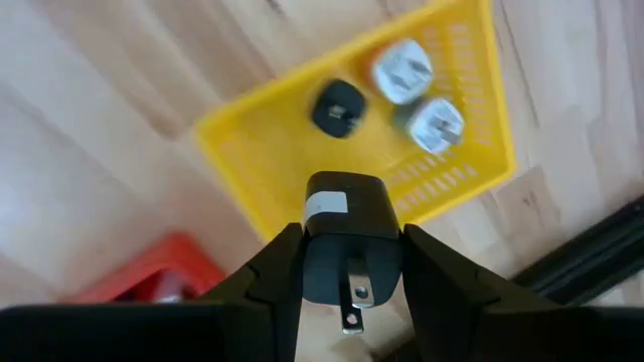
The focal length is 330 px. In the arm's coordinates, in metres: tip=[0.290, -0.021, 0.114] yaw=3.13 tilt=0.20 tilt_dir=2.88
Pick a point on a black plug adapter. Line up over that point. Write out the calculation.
Black plug adapter: pixel (342, 236)
Going straight down, the gripper lands at: (354, 238)
Gap right in the picture ≈ -0.008 m
Gap up in the picture ≈ 0.011 m
Picture right, in the arm's axes = (cos(yaw), sin(yaw)) = (cos(3.13), sin(3.13)) = (-1.000, 0.012)
Picture up, in the arm's axes = (-sin(yaw), cos(yaw)) = (-0.012, -1.000)
Move = gap right × picture right + gap up × picture up = -0.008 × (-1.000, 0.012) + 0.011 × (-0.012, -1.000) = (0.008, -0.011) m
New position = tip + move = (0.290, -0.021) + (0.008, -0.011) = (0.298, -0.032) m
Distance to move = √(0.008² + (-0.011)²) = 0.014 m
Lined up before moving (within 0.02 m)? 0.014 < 0.02, so yes
